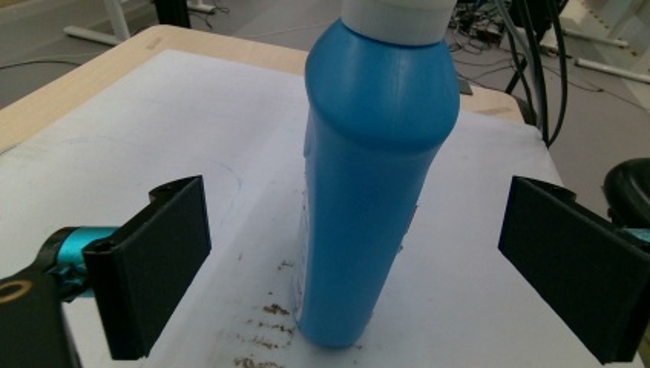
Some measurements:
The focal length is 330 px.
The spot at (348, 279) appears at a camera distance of 148mm.
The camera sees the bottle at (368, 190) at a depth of 114mm.
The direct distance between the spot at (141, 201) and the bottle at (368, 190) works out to 221mm.
